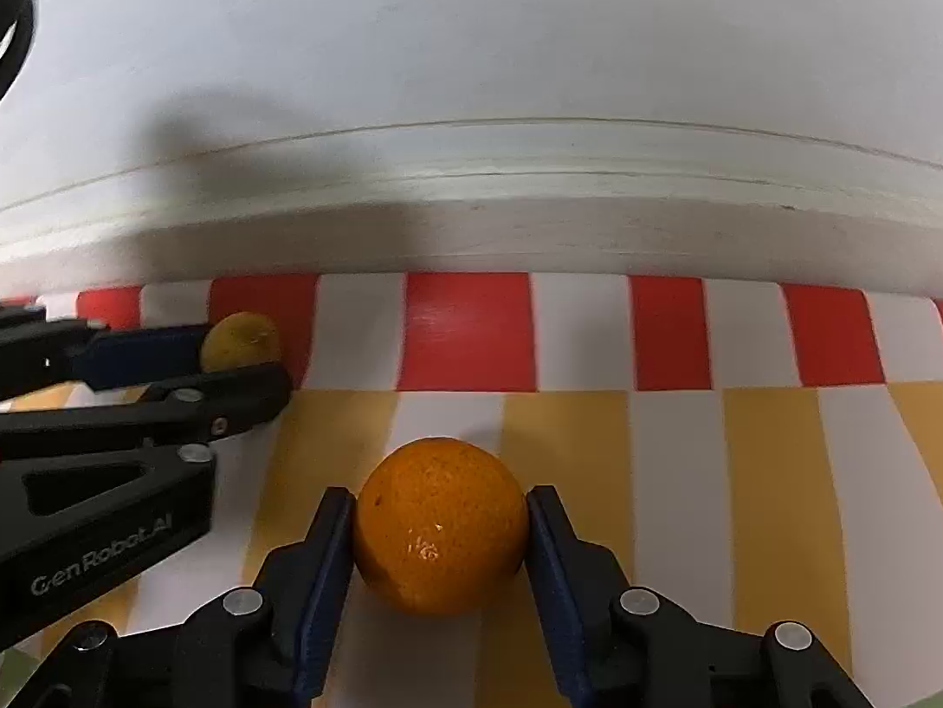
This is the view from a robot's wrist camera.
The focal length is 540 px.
Q: What's the minimum gripper opening that fits around the larger round orange fruit? [millimeters] A rough figure will do.
A: roughly 35 mm
